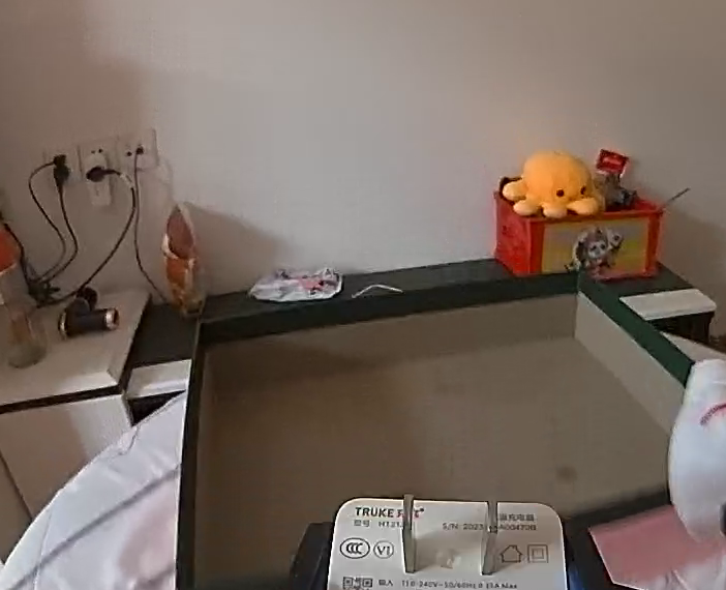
Now determine: the white plug adapter @ (447, 589) or the spot at (357, 156), which is farther from the camera?
Answer:
The spot at (357, 156)
What's the camera's distance to the spot at (134, 66) in m?
Answer:
Roughly 1.19 m
With the spot at (666, 319) as zero, what's the depth of the spot at (666, 198) in m?
Answer:
Roughly 0.32 m
Find out if the spot at (201, 156) is farther than 0.8 m from the camera
Return a boolean.
Answer:
True
Is the spot at (162, 39) less than 2 m out from the lens? Return a boolean.
Answer:
True
